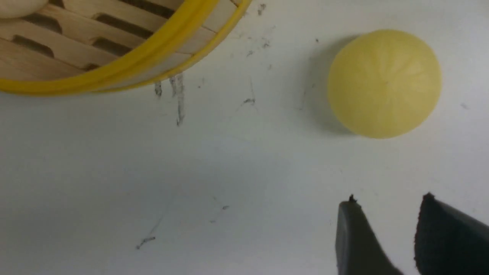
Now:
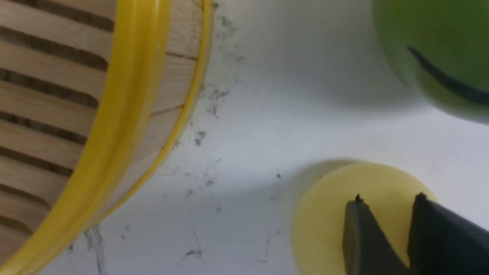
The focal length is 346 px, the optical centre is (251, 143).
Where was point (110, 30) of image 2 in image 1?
out of view
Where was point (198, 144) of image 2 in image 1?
[259, 14]
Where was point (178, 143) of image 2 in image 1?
[245, 13]
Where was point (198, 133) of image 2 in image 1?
[260, 5]
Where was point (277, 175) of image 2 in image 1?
[316, 39]
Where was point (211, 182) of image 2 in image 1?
[267, 45]
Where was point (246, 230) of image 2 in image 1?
[289, 83]
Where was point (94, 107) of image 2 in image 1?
out of view
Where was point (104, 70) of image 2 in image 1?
out of view
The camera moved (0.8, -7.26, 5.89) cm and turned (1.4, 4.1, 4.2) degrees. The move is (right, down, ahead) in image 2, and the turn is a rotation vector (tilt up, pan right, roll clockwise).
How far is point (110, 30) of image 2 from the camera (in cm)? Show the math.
Match in image 1: out of view, so can't triangulate
Estimated depth ≈ 12.0 cm
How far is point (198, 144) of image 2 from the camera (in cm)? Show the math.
Match in image 1: (259, 14)
Lens distortion: small
With the camera's turn undone = (259, 14) rotated by (-1.4, -4.1, -4.2) degrees = (225, 24)
Parallax in y = 24 - 144 = -120 px
Pixels from centre = 24 - 143 = -119 px
Depth = (focal length · move down - pixels from centre · move ahead) / parallax = (346 · (-7.26) - (-119) · 5.89) / (-120) = (-2511.96 - (-700.91)) / (-120) = -1811.05 / (-120) = 15.1 cm
